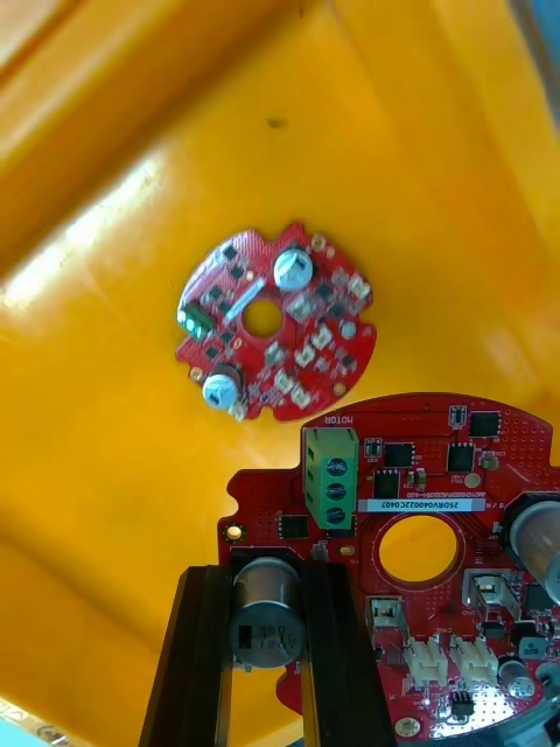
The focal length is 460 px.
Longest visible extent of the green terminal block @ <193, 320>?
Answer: Approx. 1.7 cm.
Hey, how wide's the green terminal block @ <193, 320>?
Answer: Approx. 1.2 cm.
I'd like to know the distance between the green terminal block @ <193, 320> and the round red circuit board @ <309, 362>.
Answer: Approx. 5.7 cm.
